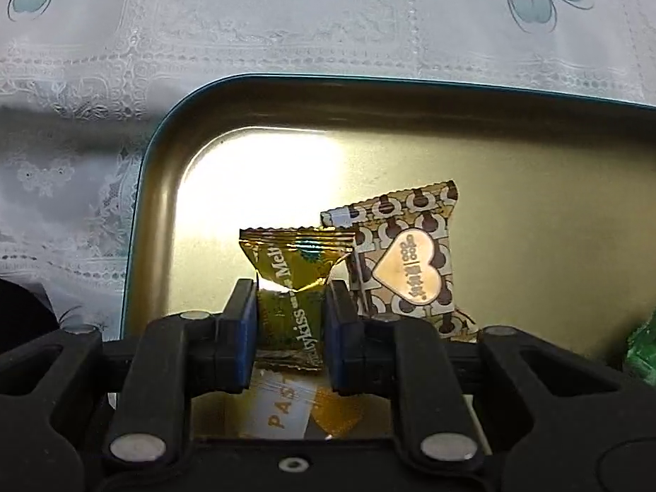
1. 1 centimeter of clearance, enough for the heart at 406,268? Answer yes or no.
No
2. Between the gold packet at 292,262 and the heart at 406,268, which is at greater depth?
The heart
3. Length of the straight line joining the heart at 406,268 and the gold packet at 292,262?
Approx. 0.049 meters
